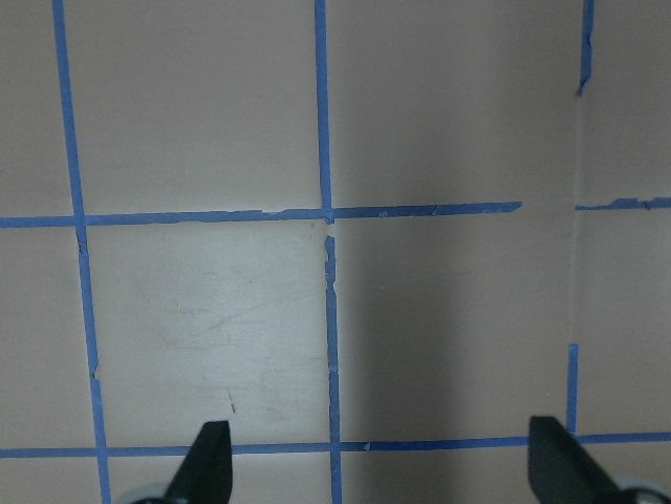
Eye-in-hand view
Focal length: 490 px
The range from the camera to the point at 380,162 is 46.2 centimeters.
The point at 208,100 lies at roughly 45.4 centimeters from the camera.
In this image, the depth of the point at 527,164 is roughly 46.1 centimeters.
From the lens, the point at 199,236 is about 47.2 centimeters away.
